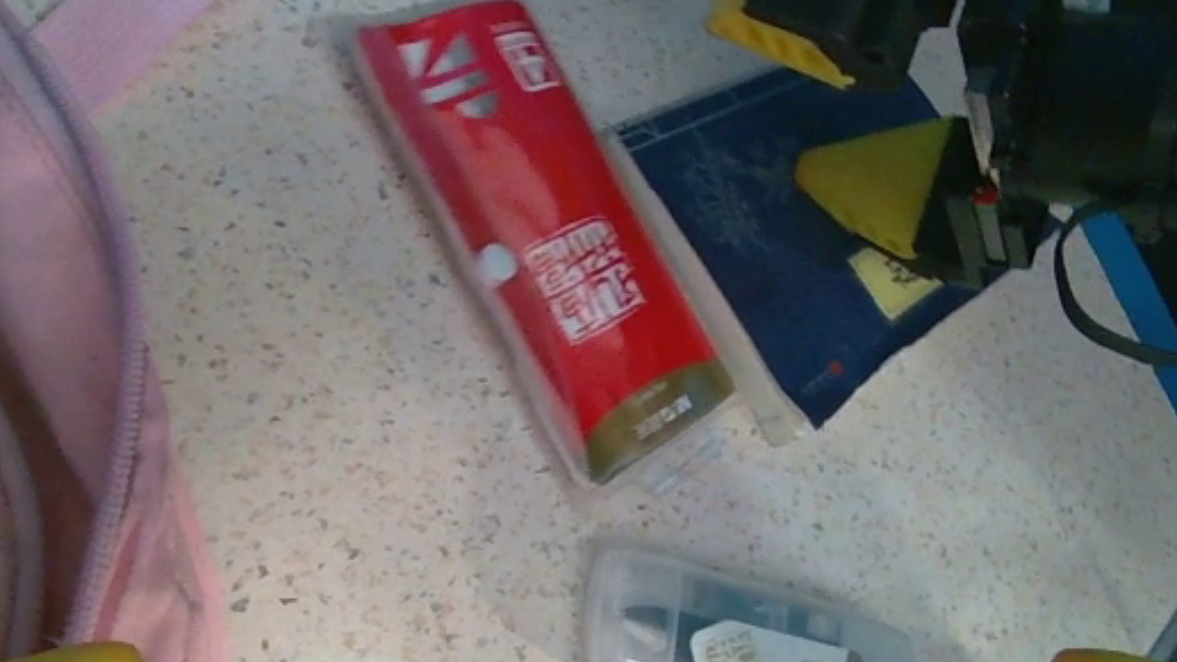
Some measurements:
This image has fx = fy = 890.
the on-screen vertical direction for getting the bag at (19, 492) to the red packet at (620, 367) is up
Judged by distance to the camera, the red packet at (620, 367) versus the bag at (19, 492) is farther.
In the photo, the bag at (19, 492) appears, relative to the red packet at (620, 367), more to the left.
